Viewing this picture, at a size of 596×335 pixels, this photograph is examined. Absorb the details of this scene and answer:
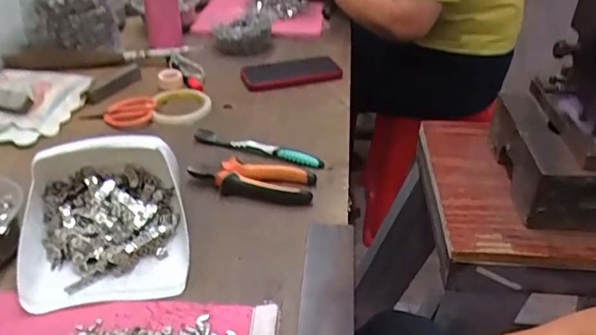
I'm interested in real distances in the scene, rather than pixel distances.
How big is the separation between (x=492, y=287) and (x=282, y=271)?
27.2 cm

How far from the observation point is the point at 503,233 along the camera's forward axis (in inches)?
23.56

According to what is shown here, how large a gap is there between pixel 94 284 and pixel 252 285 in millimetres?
148

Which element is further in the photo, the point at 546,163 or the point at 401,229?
the point at 401,229

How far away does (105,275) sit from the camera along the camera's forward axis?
48.1 cm

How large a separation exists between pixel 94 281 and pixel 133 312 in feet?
0.193

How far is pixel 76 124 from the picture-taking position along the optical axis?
734mm

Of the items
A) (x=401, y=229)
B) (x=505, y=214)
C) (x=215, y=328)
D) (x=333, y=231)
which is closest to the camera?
(x=215, y=328)

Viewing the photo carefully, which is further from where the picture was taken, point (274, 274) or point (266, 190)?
point (266, 190)

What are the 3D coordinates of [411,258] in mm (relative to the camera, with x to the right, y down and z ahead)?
(221, 179, 982)

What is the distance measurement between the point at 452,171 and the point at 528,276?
0.183m

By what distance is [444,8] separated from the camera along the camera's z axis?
3.893 feet

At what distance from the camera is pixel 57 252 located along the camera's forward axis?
496mm

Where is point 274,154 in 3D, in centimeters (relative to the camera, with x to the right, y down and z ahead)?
(-3.1, -1.7, 66.8)

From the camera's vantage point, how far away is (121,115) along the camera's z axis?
2.433 feet

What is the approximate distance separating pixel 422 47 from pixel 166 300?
0.996 metres

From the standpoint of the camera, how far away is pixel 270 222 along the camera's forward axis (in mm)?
559

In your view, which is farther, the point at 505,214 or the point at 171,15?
the point at 171,15

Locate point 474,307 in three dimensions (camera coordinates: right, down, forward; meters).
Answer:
(0.218, 0.172, 0.621)

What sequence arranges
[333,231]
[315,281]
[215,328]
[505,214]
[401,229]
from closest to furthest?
[215,328] → [315,281] → [333,231] → [505,214] → [401,229]

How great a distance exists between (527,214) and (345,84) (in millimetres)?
360

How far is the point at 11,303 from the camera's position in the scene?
44.8cm

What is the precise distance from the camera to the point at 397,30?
110.8 centimetres
